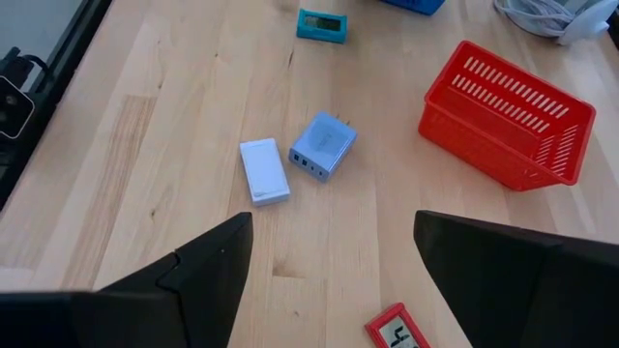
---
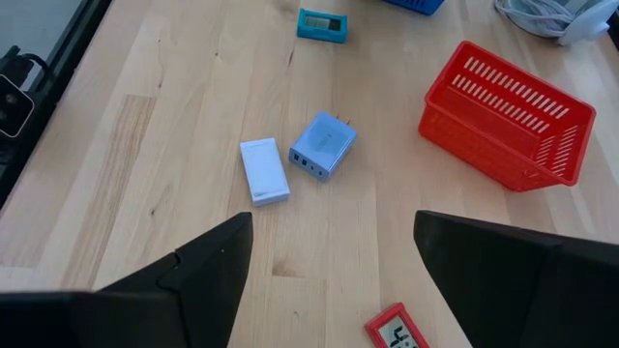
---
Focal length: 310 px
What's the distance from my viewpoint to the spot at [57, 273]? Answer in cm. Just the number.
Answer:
25.0
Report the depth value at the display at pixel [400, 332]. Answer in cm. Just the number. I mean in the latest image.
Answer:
25.2
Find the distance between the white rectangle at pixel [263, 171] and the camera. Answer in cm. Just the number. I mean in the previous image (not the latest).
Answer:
29.4
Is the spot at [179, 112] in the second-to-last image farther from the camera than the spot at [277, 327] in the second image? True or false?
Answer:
True
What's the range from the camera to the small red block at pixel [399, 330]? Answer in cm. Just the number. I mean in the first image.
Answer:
25.3
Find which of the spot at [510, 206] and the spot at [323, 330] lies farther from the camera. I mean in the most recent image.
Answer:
spot at [510, 206]
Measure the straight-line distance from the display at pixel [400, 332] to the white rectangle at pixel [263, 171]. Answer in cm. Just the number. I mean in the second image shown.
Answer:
17.9
